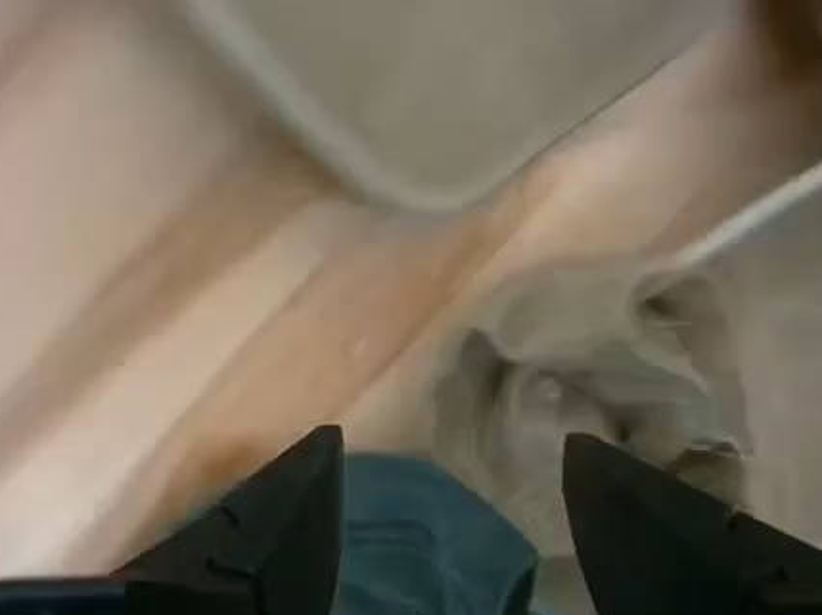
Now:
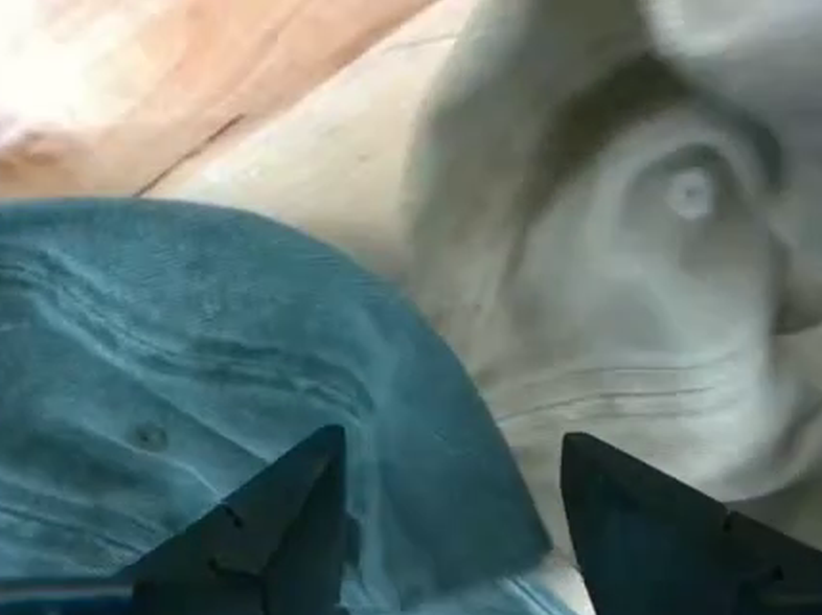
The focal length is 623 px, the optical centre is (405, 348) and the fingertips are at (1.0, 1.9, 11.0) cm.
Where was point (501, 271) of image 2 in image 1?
[475, 446]
